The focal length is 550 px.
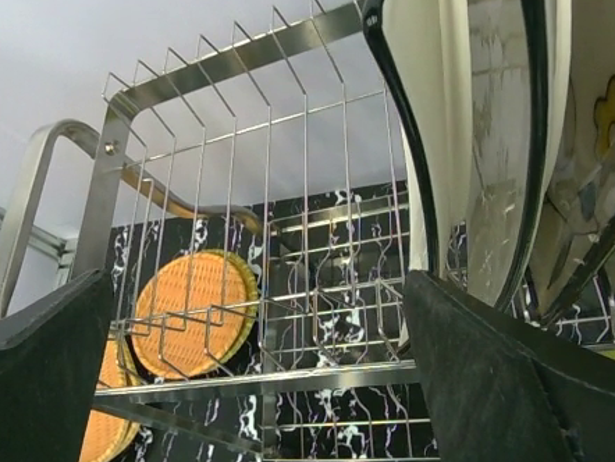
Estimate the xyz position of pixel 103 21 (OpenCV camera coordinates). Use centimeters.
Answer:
(-19.5, -20.1, 50.0)

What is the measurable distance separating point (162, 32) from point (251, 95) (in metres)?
0.117

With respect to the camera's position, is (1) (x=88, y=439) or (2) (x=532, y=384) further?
(1) (x=88, y=439)

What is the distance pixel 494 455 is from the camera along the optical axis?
9.7 cm

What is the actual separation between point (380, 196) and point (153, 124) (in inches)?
11.98

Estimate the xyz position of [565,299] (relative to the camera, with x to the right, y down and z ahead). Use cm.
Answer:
(10.4, 2.8, 23.1)

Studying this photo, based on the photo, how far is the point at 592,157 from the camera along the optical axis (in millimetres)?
209

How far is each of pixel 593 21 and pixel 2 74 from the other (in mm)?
590

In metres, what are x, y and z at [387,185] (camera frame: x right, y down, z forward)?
(0.104, -0.060, 0.731)

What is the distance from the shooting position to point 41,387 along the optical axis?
0.330ft

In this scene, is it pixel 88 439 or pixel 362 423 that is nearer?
pixel 362 423

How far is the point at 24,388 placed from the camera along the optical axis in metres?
0.094

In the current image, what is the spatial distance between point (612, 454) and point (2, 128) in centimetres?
75.9

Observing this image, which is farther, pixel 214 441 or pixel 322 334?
pixel 322 334

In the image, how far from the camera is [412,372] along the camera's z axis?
250 millimetres

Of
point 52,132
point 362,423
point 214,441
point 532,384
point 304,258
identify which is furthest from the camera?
point 304,258

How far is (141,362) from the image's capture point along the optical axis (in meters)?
0.720

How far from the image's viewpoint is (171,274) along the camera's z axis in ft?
2.555

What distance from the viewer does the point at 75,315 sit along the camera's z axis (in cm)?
11.9

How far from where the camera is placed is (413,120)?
0.373 ft

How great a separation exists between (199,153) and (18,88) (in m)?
0.226

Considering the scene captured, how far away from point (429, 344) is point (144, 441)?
67.8cm

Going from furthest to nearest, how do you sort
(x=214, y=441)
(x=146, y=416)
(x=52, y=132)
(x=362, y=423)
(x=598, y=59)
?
(x=362, y=423), (x=214, y=441), (x=146, y=416), (x=52, y=132), (x=598, y=59)
